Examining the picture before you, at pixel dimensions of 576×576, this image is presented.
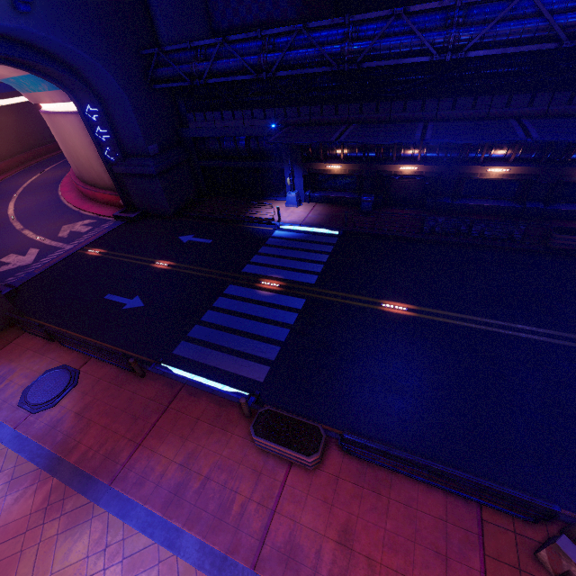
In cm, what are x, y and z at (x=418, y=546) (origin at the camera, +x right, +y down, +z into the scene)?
(320, 632, 704)

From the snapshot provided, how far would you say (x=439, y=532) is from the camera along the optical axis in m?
7.20

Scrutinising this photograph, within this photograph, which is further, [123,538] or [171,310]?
[171,310]

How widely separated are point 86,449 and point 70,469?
63 cm

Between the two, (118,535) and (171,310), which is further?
(171,310)

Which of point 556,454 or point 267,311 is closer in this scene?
point 556,454

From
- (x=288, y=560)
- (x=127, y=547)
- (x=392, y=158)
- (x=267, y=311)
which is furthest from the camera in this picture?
(x=392, y=158)

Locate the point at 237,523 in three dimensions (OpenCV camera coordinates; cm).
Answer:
(-137, 634, 776)

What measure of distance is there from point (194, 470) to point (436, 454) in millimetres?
7389

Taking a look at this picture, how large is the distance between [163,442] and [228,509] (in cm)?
316

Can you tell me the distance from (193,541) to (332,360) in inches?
275

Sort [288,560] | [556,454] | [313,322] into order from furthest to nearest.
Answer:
1. [313,322]
2. [556,454]
3. [288,560]

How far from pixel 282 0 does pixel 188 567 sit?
28230 mm

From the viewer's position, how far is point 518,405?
9.55 metres

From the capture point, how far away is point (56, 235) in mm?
23938

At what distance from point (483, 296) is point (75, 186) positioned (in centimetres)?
4138

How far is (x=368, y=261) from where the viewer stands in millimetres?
16609

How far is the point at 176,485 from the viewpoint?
28.2 ft

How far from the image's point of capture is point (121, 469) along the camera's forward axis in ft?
29.9

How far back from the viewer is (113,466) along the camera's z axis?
9.20 metres

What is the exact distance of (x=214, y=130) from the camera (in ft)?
73.4

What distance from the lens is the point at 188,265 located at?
18.3 m

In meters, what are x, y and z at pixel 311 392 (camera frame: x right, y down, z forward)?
(0.88, 3.89, 10.67)
